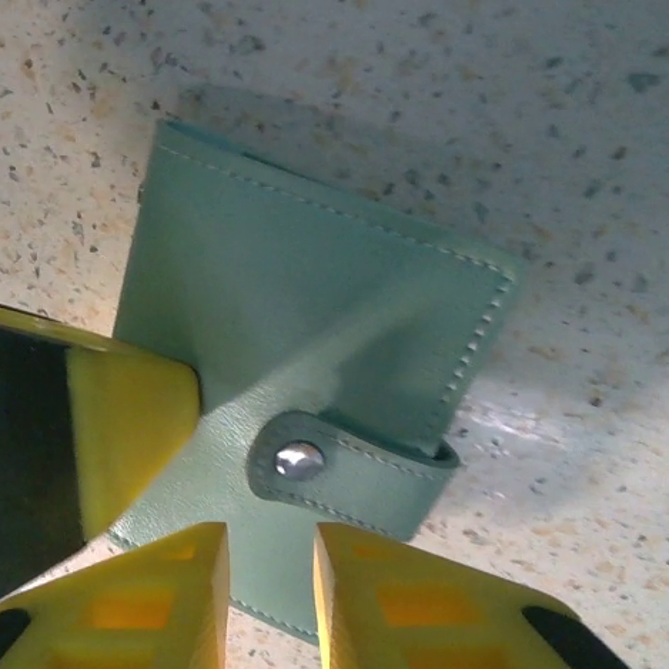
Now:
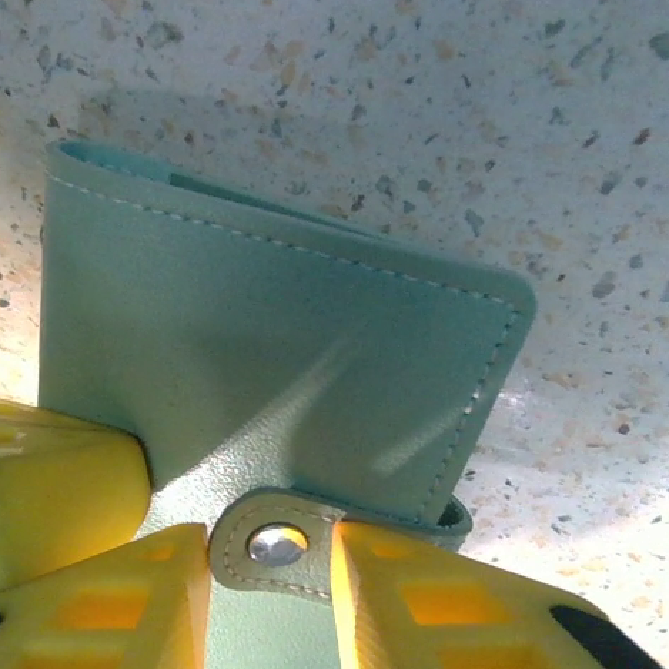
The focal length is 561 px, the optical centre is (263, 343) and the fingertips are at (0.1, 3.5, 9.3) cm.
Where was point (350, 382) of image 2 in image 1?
[371, 328]
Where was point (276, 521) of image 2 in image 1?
[300, 439]
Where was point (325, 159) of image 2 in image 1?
[366, 151]
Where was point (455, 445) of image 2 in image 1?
[451, 388]
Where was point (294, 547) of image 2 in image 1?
[313, 463]
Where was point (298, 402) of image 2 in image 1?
[328, 343]
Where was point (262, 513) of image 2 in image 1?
[290, 432]
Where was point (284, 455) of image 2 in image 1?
[313, 386]
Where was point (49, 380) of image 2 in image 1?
[126, 314]
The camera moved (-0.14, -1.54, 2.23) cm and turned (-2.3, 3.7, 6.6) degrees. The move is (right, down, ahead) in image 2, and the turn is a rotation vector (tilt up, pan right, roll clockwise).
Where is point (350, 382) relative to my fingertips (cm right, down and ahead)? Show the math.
In image 1: (371, 328)
Lens distortion: small
Corrected for the turn = (371, 328) rotated by (2.3, -3.7, -6.6) degrees = (330, 296)
Disparity in y = 296 - 382 = -86 px
Pixels from centre = 296 - 343 = -47 px
Depth = (focal length * move down - pixels from centre * move ahead) / disparity = (561 * (-1.54) - (-47) * 2.23) / (-86) = (-863.94 - (-104.81)) / (-86) = -759.13 / (-86) = 8.8 cm
Right of the camera = (x - centre x) * depth / focal length = (350 - 263) * 8.8 / 561 = 1.4 cm
Down from the camera = (y - centre y) * depth / focal length = (382 - 343) * 8.8 / 561 = 0.6 cm
From the fingertips = (right, down, depth) - fingertips = (1.4, 0.6, 8.8) - (0.1, 3.5, 9.3) = (1.3, -2.9, -0.5) cm
Would closing now pinch that exact spot? no
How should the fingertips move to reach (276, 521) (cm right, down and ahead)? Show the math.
In image 1: (300, 439)
Lens distortion: small
Corrected for the turn = (300, 439) rotated by (2.3, -3.7, -6.6) degrees = (273, 413)
Disparity in y = 413 - 521 = -108 px
Pixels from centre = 413 - 343 = 70 px
Depth = (focal length * move down - pixels from centre * move ahead) / disparity = (561 * (-1.54) - 70 * 2.23) / (-108) = (-863.94 - 156.1) / (-108) = -1020.04 / (-108) = 9.4 cm
Right of the camera = (x - centre x) * depth / focal length = (276 - 263) * 9.4 / 561 = 0.2 cm
Down from the camera = (y - centre y) * depth / focal length = (521 - 343) * 9.4 / 561 = 3.0 cm
From the fingertips = (right, down, depth) - fingertips = (0.2, 3.0, 9.4) - (0.1, 3.5, 9.3) = (0.1, -0.5, 0.1) cm
Would closing now pinch that exact spot? yes
